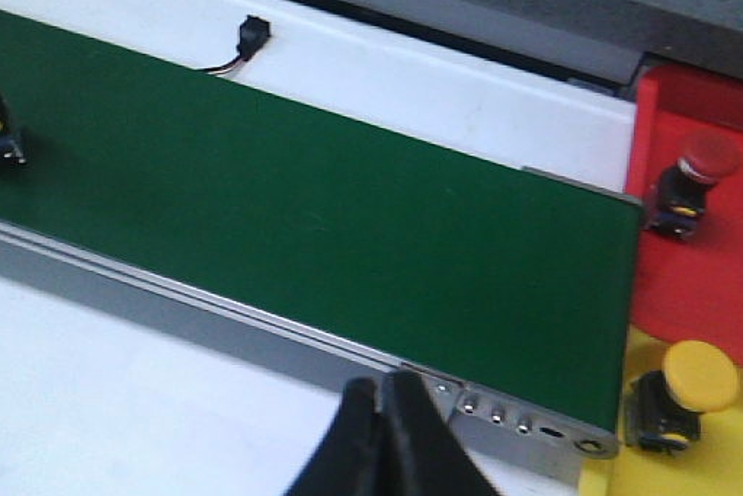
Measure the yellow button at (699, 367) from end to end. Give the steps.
Physical size ≈ 3.6 cm
Endpoints: (693, 341), (710, 410)
Size in the image = √((710 − 693)² + (410 − 341)²) = 71 px
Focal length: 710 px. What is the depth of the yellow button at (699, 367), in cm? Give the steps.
Depth = focal length × physical size ÷ size in the image = 710 × 3.6 ÷ 71 = 36.0 cm
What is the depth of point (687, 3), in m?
0.512
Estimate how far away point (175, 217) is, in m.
0.398
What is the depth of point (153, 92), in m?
0.450
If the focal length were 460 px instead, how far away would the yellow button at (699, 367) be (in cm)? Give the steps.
Depth = focal length × physical size ÷ size in the image = 460 × 3.6 ÷ 71 = 23.3 cm
